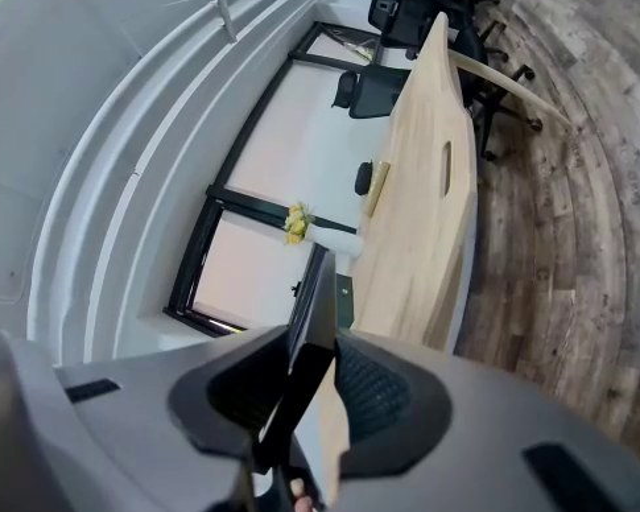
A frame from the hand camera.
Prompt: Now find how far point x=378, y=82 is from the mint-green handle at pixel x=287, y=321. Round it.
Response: mint-green handle not found

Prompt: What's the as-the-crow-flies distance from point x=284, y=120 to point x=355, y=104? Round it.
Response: ~0.63 m

